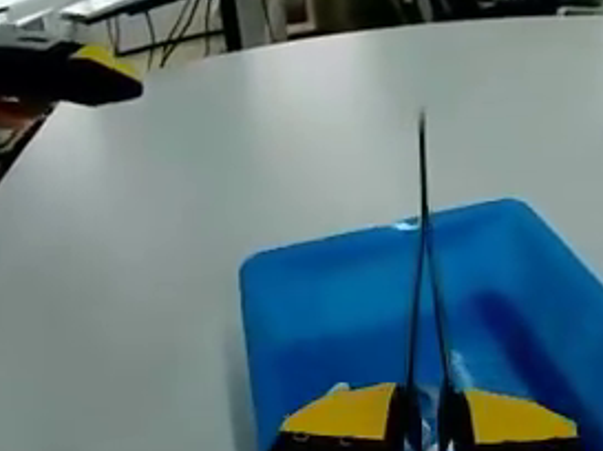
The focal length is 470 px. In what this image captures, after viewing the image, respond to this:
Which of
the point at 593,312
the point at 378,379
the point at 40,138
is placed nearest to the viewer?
the point at 593,312

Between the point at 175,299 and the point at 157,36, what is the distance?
434.4cm

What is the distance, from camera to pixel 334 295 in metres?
0.192

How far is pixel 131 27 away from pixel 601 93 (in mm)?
4345

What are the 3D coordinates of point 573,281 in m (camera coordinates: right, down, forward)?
(0.097, 0.023, 0.148)

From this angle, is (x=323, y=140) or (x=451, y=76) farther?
(x=451, y=76)

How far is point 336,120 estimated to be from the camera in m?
0.408

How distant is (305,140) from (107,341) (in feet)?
0.754

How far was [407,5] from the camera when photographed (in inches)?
82.49

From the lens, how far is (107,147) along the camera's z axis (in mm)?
444

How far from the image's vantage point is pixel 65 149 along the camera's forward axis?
46.3 centimetres

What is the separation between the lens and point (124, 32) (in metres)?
3.912

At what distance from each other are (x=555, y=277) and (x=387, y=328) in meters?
0.077

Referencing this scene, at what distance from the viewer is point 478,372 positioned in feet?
0.578

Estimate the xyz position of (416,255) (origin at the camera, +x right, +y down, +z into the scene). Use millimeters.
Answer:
(48, 13, 190)

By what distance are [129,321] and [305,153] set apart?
0.635 ft

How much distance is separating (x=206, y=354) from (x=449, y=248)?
12.3 cm

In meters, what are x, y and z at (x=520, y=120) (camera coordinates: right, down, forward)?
(0.185, -0.090, 0.360)

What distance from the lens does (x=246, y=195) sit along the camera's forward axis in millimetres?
328

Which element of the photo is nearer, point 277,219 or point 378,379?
point 378,379

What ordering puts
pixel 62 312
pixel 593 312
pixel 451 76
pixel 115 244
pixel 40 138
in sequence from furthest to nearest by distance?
pixel 40 138
pixel 451 76
pixel 115 244
pixel 62 312
pixel 593 312

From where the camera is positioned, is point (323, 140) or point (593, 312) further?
point (323, 140)

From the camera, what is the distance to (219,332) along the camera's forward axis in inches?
8.88
